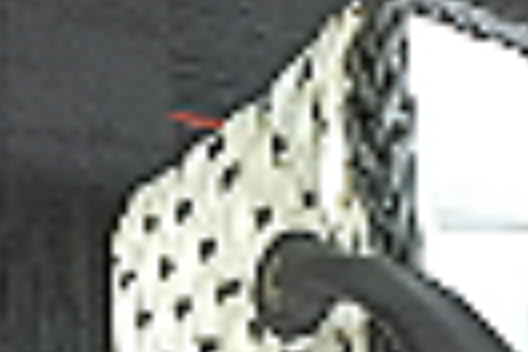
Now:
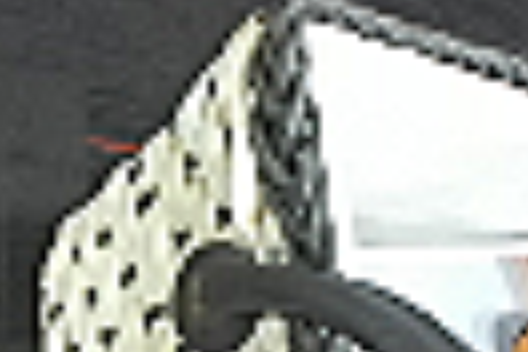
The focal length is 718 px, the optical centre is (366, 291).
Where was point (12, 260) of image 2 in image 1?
[90, 260]
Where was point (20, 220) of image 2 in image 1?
[98, 210]
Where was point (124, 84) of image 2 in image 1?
[213, 48]
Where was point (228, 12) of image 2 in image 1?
out of view
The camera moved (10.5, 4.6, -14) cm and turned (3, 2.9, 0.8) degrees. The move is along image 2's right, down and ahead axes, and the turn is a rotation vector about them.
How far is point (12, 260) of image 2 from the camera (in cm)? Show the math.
In image 1: (90, 260)
Lens distortion: small
With the camera's turn undone = (90, 260) rotated by (-3, -2.9, -0.8) degrees = (47, 302)
Disparity in y = 302 - 260 = 42 px
Pixels from centre = 302 - 291 = 11 px
Depth = (focal length * move down - pixels from centre * move ahead) / disparity = (718 * 4.6 - 11 * (-14)) / 42 = (3302.8 - (-154)) / 42 = 3456.8 / 42 = 82.3 cm
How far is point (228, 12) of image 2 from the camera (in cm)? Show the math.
In image 1: out of view, so can't triangulate
Depth ≈ 107.0 cm
